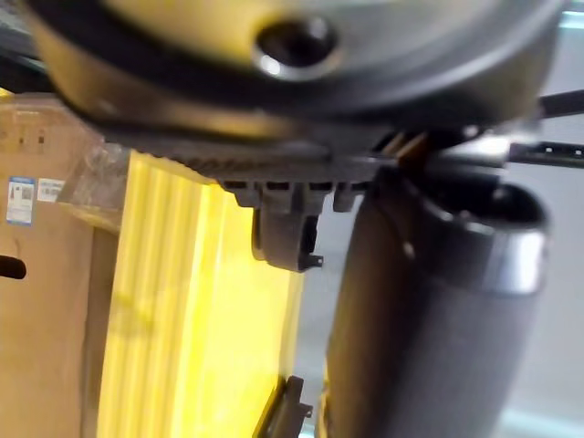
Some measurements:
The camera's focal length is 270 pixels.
Input: whether pixel (140, 411) is farther from the viewer than pixel (481, 219)
Output: yes
Input: Find how much deeper pixel (194, 246) is than pixel (349, 135) in this image. (in cm)
Output: 9.6
Input: distance from camera to pixel (117, 324)? (in cm)
Output: 15.1
Input: What's the z-distance of pixel (417, 26) from the camera? (in cm)
Output: 4.2
Input: camera to pixel (354, 192) distance pls
(in cm)
Output: 9.7
Input: For the log: distance between pixel (481, 219) and pixel (354, 192)? (in cm)
Output: 5.5
